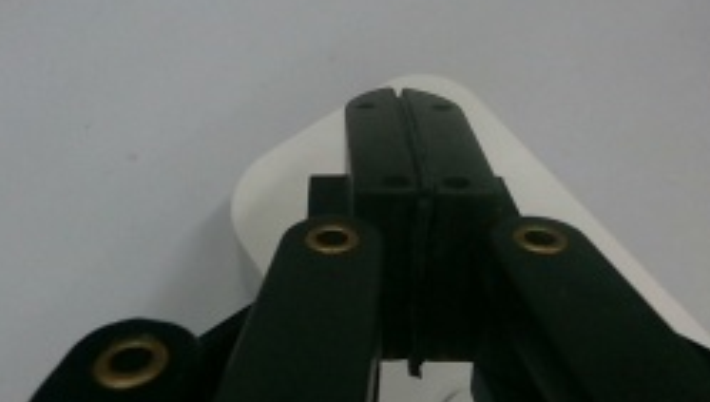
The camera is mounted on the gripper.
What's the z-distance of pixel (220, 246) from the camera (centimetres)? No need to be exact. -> Approximately 17 centimetres.
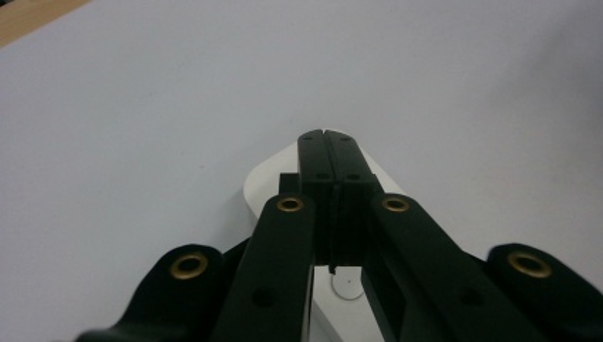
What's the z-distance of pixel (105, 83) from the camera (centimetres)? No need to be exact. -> Approximately 24 centimetres.
